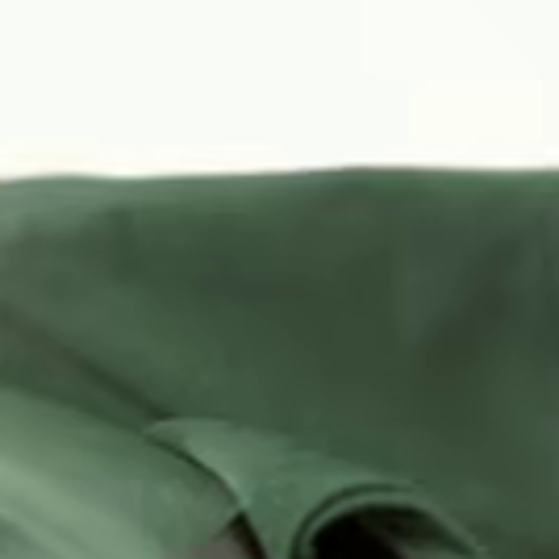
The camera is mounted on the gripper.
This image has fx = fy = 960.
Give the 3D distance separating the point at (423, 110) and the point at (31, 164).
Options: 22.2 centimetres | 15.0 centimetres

15.0 centimetres

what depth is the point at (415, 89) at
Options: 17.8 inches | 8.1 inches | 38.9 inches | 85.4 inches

8.1 inches

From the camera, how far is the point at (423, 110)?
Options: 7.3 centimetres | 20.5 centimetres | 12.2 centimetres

20.5 centimetres

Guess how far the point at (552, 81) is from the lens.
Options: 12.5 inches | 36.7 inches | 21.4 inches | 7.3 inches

7.3 inches

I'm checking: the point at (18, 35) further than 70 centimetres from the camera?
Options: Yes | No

No

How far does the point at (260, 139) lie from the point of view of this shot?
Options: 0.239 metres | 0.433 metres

0.239 metres

